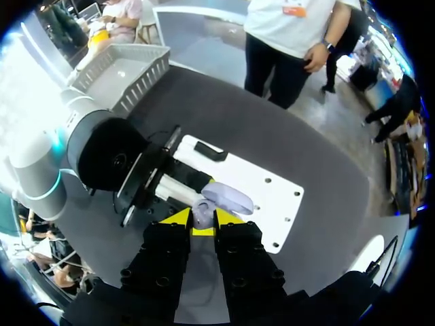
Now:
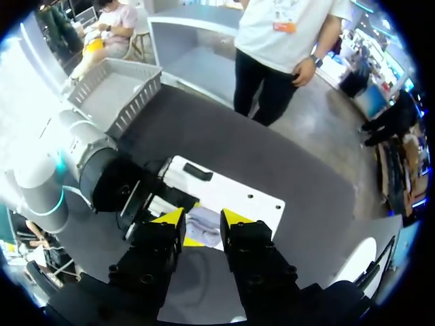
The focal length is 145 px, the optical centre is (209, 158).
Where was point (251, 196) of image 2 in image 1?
[269, 180]
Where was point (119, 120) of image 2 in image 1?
[125, 99]
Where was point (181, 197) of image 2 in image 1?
[192, 173]
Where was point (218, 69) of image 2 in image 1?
[227, 58]
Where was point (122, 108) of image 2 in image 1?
[127, 86]
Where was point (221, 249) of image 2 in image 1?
hidden
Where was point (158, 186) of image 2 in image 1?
[163, 159]
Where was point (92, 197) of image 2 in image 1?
[79, 166]
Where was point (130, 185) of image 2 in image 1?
[128, 156]
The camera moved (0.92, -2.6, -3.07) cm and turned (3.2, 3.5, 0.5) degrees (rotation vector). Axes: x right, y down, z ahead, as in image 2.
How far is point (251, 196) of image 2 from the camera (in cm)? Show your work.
Same point in image 1: (269, 180)
Lens distortion: too large to triangulate
Estimated depth: about 31.0 cm
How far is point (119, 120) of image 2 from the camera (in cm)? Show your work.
Same point in image 1: (125, 99)
Lens distortion: too large to triangulate
Estimated depth: about 29.8 cm
